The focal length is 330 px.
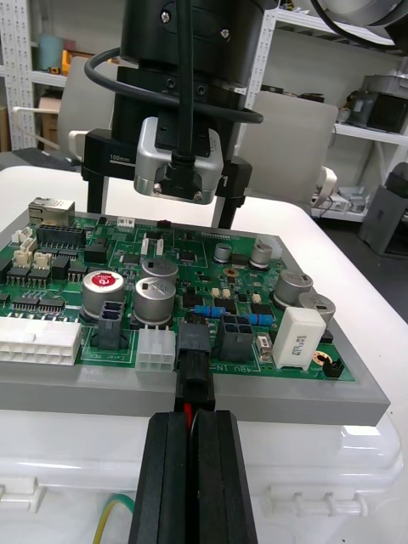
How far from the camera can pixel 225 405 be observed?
0.121 meters

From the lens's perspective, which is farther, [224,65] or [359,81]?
[359,81]

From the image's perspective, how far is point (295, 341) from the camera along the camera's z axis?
0.130m

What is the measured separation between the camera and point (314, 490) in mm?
147

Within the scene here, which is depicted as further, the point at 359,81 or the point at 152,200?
the point at 359,81

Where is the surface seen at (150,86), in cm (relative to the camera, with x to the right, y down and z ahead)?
(-3.1, -11.1, 19.9)

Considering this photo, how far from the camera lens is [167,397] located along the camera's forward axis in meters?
0.119

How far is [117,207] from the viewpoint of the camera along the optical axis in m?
0.642

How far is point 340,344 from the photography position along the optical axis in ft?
0.509

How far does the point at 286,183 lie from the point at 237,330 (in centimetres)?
177.8

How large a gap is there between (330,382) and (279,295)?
0.056 m

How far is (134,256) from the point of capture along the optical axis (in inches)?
7.95

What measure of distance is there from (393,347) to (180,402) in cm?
39.7

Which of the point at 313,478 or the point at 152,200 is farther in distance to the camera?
the point at 152,200

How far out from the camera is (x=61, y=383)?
0.114 metres

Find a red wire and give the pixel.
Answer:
[188,416]

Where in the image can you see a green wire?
(118, 499)

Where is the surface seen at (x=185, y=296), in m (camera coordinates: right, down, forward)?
(-0.008, 0.013, 0.172)

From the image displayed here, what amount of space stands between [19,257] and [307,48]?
2.950 m
